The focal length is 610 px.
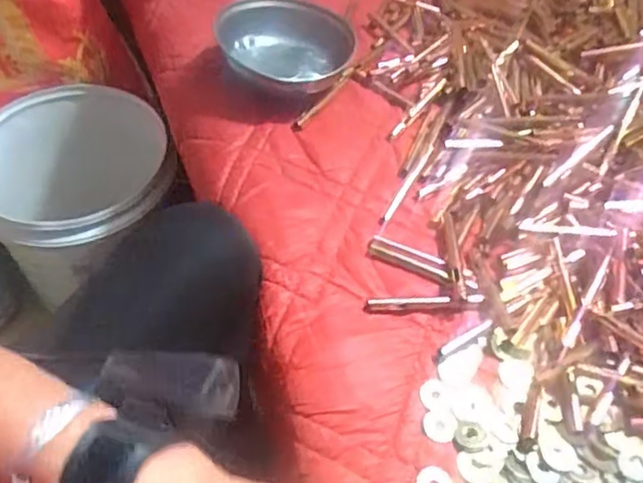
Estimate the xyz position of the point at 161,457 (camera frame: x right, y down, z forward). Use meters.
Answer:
(-0.075, 0.100, 0.284)

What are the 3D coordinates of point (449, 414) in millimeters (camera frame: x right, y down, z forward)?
(88, 119, 430)

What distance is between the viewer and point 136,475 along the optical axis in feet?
0.896

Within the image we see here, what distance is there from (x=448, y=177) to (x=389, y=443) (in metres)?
0.250

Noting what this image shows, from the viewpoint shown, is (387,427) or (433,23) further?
(433,23)

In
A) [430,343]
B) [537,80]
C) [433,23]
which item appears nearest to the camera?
[430,343]

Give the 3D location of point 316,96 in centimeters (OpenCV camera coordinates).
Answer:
(-0.5, -14.5, 60.8)

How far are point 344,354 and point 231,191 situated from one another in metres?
0.188

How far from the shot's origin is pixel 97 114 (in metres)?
0.945

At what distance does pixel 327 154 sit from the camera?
1.910ft

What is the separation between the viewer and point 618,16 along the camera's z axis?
2.330 ft

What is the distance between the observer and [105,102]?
0.926 m

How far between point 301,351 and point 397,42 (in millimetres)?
399

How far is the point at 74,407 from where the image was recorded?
300mm

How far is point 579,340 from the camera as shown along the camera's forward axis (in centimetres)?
46.3

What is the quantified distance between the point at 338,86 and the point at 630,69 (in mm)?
291

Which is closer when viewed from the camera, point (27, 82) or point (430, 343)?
point (430, 343)

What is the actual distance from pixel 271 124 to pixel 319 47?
5.52 inches

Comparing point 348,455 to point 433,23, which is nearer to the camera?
point 348,455

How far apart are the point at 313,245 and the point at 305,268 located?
0.95 inches

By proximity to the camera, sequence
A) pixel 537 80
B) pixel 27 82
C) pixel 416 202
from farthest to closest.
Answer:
pixel 27 82, pixel 537 80, pixel 416 202

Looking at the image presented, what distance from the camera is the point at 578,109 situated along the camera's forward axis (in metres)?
0.575

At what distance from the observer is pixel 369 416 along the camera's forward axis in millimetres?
424
